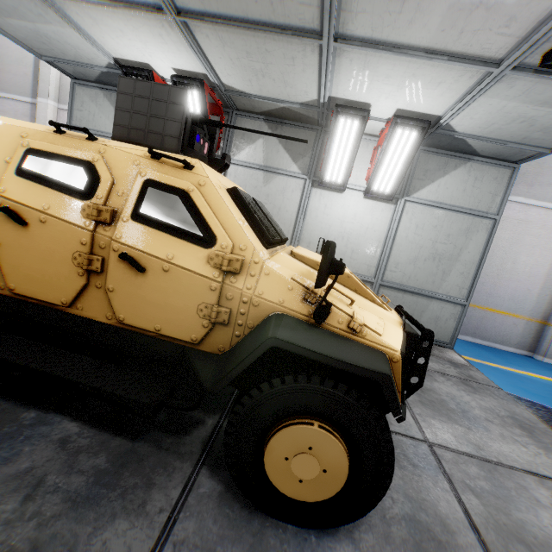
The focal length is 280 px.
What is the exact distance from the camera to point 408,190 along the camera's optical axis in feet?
19.2

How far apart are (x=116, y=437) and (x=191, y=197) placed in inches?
71.8

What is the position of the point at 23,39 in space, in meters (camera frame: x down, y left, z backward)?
(-4.42, 4.71, -5.16)

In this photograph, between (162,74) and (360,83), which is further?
(162,74)

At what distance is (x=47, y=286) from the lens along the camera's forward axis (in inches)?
77.7

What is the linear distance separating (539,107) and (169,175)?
4.86m

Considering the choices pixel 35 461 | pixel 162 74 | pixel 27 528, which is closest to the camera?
pixel 27 528

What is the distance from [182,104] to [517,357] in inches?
380

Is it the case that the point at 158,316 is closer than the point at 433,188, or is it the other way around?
the point at 158,316

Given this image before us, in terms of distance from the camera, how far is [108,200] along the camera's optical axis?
6.33 feet

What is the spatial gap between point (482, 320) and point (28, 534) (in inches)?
380

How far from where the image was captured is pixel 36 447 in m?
1.82

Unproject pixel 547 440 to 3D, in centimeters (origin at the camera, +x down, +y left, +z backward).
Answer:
(198, -327, -333)

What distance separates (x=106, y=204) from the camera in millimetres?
1924

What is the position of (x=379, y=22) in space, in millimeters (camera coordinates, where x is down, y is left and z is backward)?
(-2675, -1089, -2916)

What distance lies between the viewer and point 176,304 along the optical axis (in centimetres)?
185

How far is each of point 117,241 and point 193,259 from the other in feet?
1.75

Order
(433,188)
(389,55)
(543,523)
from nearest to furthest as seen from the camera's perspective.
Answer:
(543,523)
(389,55)
(433,188)

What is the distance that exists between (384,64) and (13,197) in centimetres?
421

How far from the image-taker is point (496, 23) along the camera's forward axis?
2.61 m

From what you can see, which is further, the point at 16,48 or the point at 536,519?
the point at 16,48

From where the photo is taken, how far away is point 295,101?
16.8ft

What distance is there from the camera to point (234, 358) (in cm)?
166
